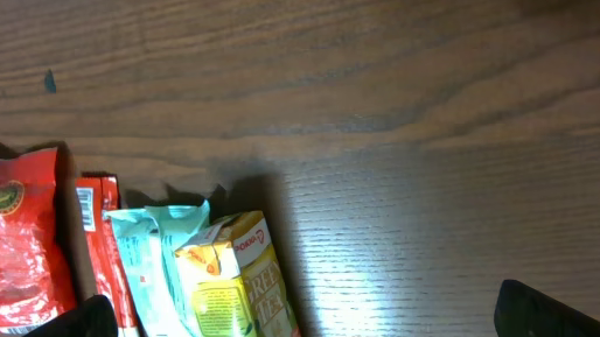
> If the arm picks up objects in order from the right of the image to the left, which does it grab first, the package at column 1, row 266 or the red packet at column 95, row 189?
the red packet
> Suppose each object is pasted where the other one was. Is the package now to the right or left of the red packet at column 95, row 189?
right
